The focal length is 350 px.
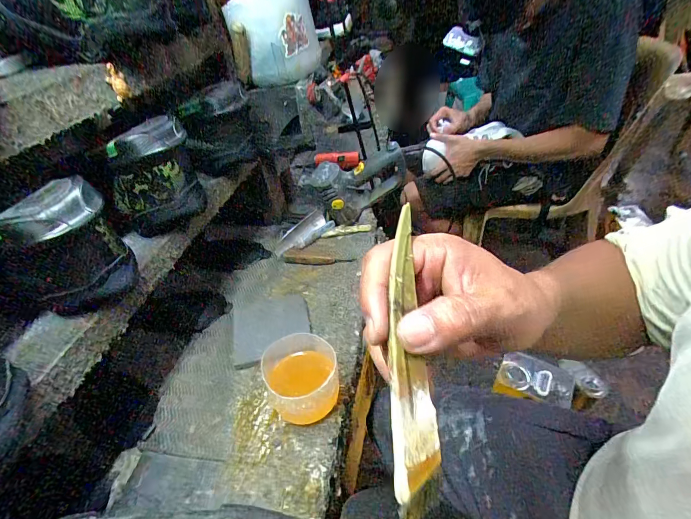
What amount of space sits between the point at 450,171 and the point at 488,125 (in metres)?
0.162

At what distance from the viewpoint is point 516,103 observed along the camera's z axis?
90.3 centimetres

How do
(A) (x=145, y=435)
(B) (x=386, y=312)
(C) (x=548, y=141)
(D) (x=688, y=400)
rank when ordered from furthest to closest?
(C) (x=548, y=141)
(A) (x=145, y=435)
(D) (x=688, y=400)
(B) (x=386, y=312)

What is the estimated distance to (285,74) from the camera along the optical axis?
62.3 cm

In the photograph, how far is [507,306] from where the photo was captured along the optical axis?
17.2cm

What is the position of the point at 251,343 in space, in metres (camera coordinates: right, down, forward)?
(-0.146, 0.130, 0.537)

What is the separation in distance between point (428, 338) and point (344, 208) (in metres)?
0.642

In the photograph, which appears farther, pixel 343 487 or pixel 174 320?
pixel 174 320

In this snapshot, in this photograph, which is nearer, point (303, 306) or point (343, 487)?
point (343, 487)

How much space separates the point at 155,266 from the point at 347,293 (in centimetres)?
30.4

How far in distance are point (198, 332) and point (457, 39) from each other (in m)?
0.758

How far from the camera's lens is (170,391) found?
19.85 inches

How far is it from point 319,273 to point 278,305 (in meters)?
0.104

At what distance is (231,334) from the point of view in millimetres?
563

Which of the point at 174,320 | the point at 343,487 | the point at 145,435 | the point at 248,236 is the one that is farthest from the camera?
the point at 248,236

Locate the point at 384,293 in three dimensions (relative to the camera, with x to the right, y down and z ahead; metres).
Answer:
(0.019, 0.016, 0.168)

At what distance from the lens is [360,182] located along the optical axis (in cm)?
76.2

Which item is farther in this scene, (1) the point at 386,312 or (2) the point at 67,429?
(2) the point at 67,429

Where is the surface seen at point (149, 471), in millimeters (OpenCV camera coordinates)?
(-246, 265, 433)

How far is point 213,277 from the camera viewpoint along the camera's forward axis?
0.633 m

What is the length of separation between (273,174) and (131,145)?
0.371 meters

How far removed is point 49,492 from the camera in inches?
15.70

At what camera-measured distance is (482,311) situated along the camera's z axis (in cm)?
16.3
